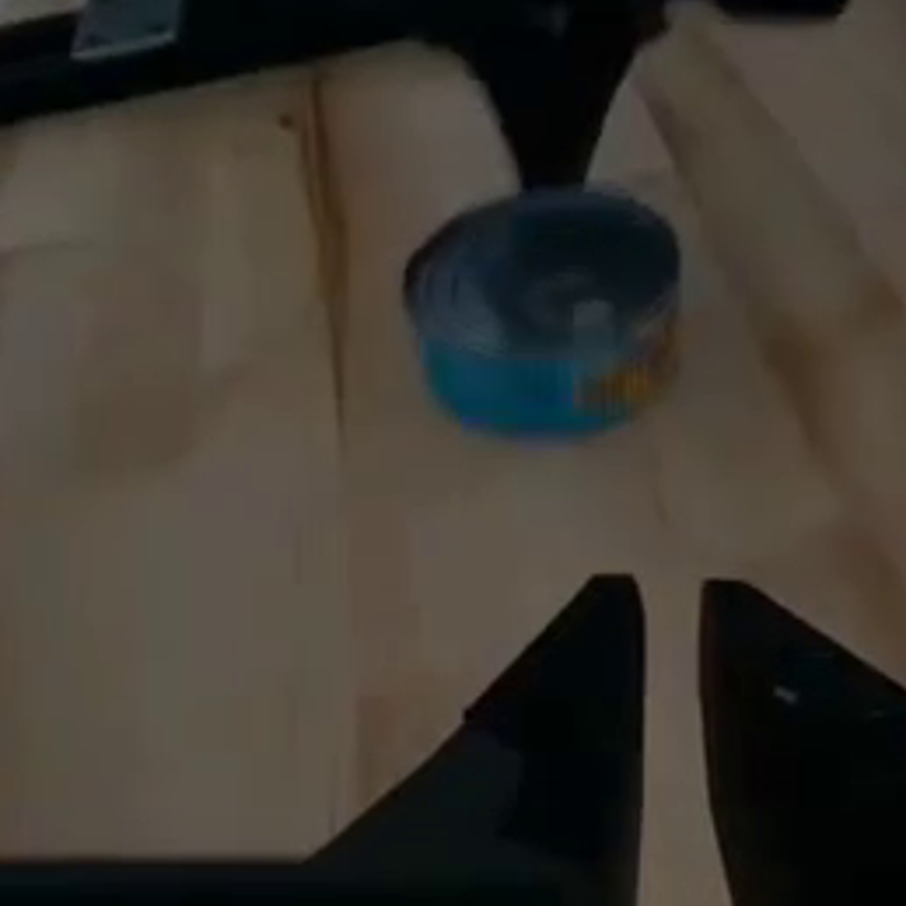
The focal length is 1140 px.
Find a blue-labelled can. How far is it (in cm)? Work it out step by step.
Location: (547, 274)
Edges: (411, 313), (676, 313)
Size in the image = 676 - 411 = 265 px
True size ≈ 7.8 cm
Depth = focal length · true size / size in the image = 1140 · 7.8 / 265 = 33.6 cm
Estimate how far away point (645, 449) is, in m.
0.331
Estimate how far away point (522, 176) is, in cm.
37.7
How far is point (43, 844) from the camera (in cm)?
26.3
